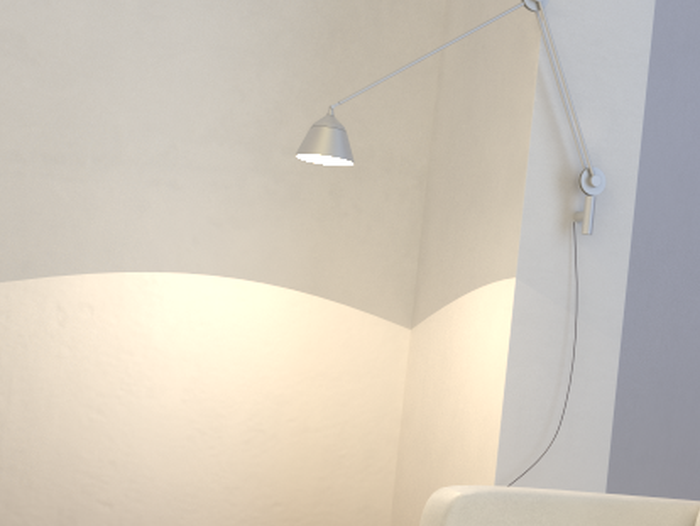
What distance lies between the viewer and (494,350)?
163 inches

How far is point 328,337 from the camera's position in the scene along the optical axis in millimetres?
4646

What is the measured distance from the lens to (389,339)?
15.5 feet

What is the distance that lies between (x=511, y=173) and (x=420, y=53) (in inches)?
29.8

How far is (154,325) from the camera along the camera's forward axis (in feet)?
14.6

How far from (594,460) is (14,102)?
1.93 meters

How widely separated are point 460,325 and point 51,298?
1185mm

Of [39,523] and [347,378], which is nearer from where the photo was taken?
[39,523]

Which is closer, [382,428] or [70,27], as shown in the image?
[70,27]

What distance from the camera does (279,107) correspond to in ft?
15.2

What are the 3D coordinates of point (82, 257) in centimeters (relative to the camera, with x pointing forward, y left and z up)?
(440, 77, 1)

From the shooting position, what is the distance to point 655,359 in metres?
6.41

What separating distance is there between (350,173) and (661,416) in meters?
2.38

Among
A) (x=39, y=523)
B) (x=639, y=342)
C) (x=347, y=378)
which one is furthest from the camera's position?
(x=639, y=342)

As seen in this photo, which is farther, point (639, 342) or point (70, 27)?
point (639, 342)

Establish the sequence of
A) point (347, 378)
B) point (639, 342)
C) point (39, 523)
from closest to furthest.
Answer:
point (39, 523) < point (347, 378) < point (639, 342)

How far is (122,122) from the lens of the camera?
446 centimetres

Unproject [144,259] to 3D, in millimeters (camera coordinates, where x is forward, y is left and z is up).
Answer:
(4459, 603, 8)

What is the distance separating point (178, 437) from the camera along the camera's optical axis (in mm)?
4472

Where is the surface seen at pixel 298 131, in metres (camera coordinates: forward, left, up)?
(4.64, 0.16, 0.40)

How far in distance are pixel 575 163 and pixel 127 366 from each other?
1429 millimetres

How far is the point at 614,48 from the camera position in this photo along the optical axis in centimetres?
422

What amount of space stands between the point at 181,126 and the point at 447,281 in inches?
36.1
